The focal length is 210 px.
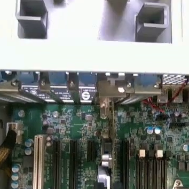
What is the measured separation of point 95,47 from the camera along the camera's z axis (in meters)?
0.11

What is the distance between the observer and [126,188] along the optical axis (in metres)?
0.24

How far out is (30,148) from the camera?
246 millimetres

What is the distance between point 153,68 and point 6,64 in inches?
2.98

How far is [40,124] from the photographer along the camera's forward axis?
0.25 metres

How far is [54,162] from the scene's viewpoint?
0.808 ft

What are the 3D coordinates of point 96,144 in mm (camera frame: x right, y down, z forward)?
(2, 62, 254)

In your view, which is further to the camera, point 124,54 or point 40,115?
point 40,115

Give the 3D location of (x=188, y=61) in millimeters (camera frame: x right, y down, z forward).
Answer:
(50, -17, 114)

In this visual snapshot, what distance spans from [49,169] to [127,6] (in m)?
0.24

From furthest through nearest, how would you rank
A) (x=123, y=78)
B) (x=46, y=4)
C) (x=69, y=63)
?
(x=46, y=4)
(x=123, y=78)
(x=69, y=63)

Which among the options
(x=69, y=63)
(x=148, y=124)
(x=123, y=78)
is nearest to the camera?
(x=69, y=63)

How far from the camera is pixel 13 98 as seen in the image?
19.5 cm

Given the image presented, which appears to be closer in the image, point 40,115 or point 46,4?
point 40,115

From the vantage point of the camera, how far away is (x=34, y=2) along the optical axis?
255 millimetres

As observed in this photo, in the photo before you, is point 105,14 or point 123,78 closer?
point 123,78

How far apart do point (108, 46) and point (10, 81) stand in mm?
77

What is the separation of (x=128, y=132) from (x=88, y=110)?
0.06 meters

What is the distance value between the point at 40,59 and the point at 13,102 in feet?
0.51

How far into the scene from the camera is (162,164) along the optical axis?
0.25 metres

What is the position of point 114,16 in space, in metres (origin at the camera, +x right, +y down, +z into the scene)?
(0.027, -0.107, 0.295)

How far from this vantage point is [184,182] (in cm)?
25.3

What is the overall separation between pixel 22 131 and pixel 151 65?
18.5cm
